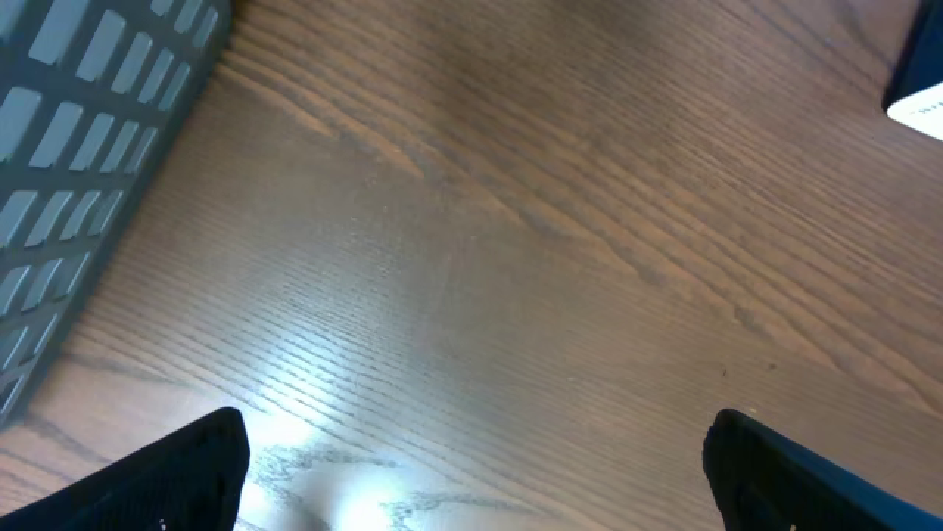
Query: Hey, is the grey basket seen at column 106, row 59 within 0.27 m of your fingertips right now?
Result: yes
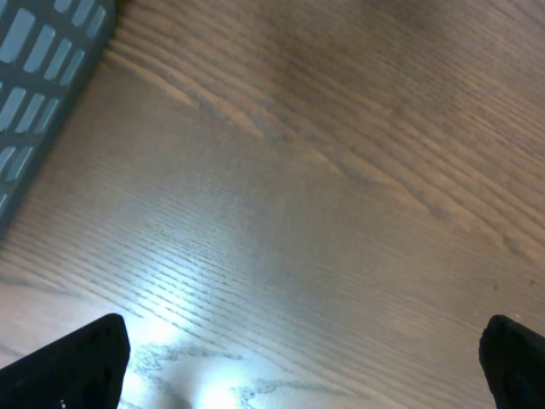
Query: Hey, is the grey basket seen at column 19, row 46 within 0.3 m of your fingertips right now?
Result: yes
